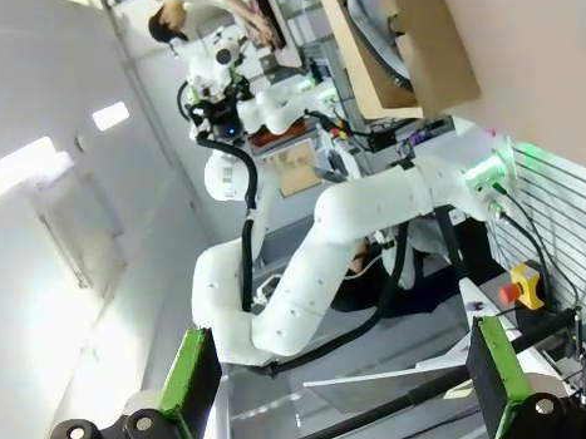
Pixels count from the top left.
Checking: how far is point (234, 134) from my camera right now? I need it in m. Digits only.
1.048
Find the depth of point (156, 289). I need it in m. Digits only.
3.772
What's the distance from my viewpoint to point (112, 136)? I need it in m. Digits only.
4.243
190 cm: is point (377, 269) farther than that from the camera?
Yes
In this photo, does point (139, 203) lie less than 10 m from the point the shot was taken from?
Yes
